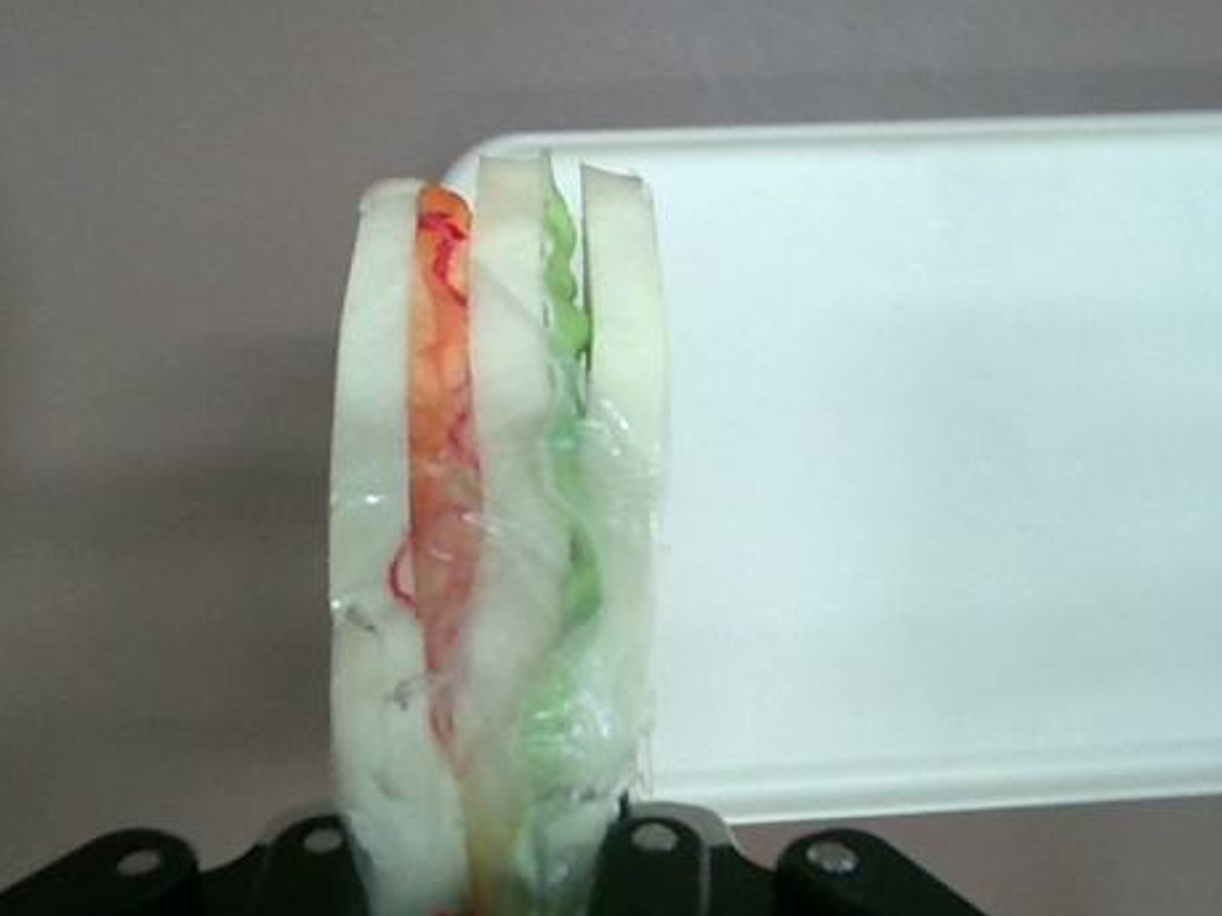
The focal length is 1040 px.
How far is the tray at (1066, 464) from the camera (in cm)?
40.6
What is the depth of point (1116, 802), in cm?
41.8
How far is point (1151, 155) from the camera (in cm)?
37.6
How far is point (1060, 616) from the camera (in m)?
0.40
